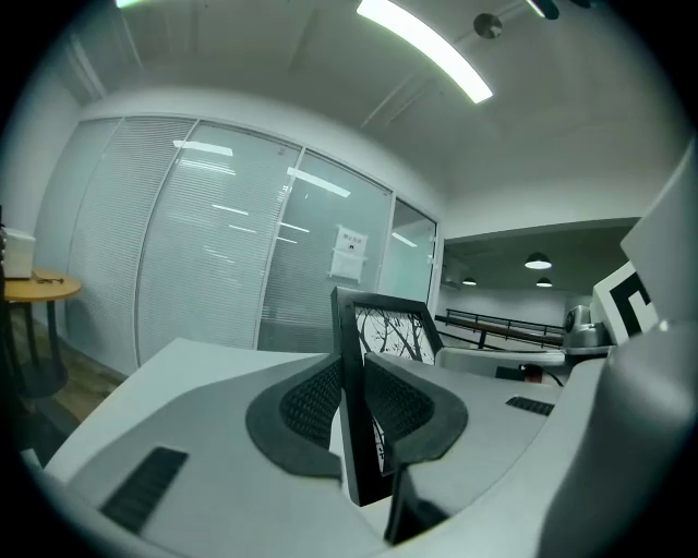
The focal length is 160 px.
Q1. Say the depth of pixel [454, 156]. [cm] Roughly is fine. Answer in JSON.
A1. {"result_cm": 240}

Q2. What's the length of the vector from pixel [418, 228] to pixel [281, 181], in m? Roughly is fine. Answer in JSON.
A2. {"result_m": 1.88}

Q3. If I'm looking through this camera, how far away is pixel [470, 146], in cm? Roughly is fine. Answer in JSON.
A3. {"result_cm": 201}

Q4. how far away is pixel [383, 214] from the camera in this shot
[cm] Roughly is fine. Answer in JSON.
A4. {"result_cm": 187}

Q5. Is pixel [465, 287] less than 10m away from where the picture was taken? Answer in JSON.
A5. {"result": true}

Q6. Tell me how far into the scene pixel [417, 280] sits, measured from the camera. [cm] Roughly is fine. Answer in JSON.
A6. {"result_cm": 233}

